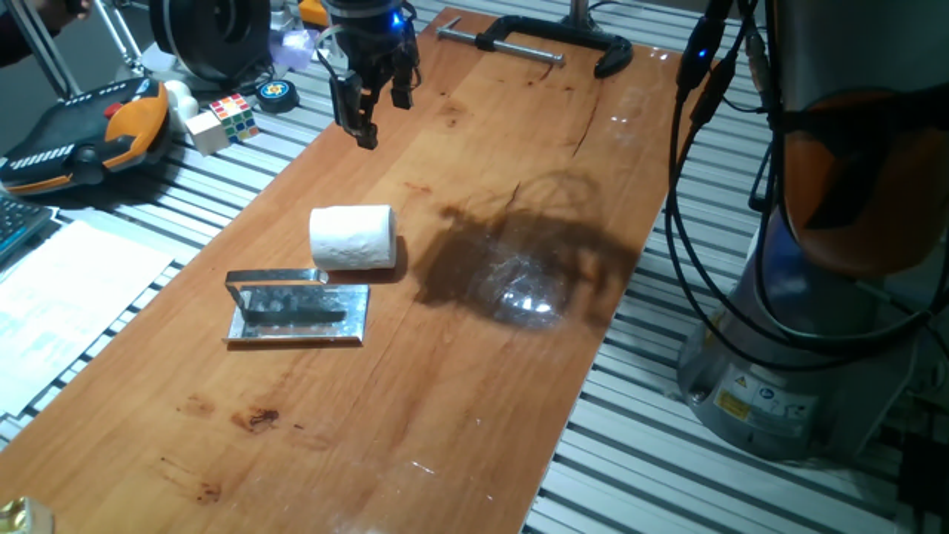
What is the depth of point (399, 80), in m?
0.833
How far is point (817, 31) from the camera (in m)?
0.457
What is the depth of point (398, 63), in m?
0.777
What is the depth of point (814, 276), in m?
0.527
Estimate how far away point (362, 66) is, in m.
0.734
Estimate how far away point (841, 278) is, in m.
0.510
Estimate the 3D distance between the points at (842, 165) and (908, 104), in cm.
5.3
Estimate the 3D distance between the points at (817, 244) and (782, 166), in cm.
6.3
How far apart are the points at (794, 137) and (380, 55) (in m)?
0.425
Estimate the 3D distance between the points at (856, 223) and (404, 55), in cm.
55.2
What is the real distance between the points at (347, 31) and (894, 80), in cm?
49.9
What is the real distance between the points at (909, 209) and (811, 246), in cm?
6.9
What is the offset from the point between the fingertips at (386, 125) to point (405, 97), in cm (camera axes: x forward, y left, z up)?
1.0, -2.3, 3.7
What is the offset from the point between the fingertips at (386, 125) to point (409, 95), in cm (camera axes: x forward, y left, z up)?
0.6, -2.9, 3.8
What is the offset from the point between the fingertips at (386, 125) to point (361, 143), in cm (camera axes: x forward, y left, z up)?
-3.8, 2.5, -2.9
